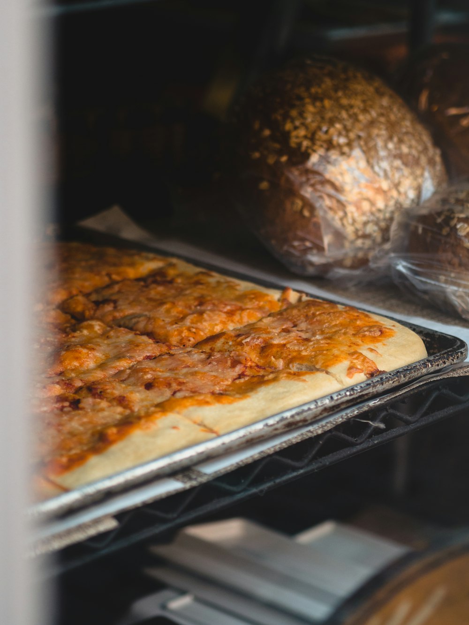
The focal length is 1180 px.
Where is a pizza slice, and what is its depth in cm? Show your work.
Pixel: (322, 341)
Edge pixels: (198, 343), (423, 345)
Size in the image = sqrt((423 - 198)^2 + (345 - 343)^2) = 225 px
Physical size: about 19.5 cm
Depth = focal length * physical size / size in the image = 1180 * 19.5 / 225 = 102.3 cm
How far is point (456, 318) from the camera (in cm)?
113.7
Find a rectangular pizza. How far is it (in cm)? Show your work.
Pixel: (179, 358)
Edge pixels: (35, 374), (414, 334)
Size in the image = sqrt((414 - 35)^2 + (374 - 334)^2) = 381 px
Physical size: about 32.3 cm
Depth = focal length * physical size / size in the image = 1180 * 32.3 / 381 = 100.0 cm
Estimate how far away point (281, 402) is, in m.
0.915
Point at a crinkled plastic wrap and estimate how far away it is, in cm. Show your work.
Pixel: (329, 166)
Edge pixels: (320, 57), (338, 277)
Size in the image = sqrt((338 - 320)^2 + (277 - 57)^2) = 221 px
Physical size: about 22.7 cm
Depth = focal length * physical size / size in the image = 1180 * 22.7 / 221 = 121.2 cm
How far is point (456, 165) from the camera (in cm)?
133.2
